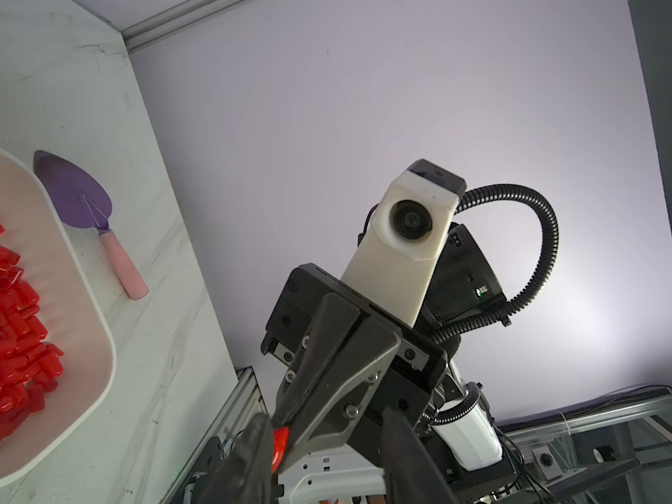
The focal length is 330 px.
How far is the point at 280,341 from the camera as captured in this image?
0.217m

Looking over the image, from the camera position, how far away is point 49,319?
35.1cm

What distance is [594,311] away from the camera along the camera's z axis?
2.340 feet

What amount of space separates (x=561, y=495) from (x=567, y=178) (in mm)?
547

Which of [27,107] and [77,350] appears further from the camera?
[27,107]

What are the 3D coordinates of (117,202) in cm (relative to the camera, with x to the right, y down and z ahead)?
(-34.1, -7.2, 51.7)

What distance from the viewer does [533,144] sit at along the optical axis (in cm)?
66.8

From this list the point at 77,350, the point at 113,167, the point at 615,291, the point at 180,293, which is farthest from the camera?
the point at 615,291

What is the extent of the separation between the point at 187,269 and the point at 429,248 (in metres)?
0.598

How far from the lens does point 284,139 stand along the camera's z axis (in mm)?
713

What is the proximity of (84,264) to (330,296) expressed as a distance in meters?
0.406

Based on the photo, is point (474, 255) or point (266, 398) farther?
point (266, 398)

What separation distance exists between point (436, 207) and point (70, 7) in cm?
69.4

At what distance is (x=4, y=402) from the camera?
28.7 centimetres

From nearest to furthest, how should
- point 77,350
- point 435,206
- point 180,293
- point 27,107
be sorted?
point 435,206 → point 77,350 → point 27,107 → point 180,293

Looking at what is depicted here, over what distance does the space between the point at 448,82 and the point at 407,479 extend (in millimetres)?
726

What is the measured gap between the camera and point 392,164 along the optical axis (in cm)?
70.1

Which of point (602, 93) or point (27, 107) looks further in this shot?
point (602, 93)

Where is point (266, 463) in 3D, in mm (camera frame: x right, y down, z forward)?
(-18, 51, 88)

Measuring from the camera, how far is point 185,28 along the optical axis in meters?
0.688

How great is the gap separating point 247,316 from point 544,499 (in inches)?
25.74

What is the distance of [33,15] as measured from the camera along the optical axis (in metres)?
0.448

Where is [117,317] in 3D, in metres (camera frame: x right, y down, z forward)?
(-0.300, 0.084, 0.460)
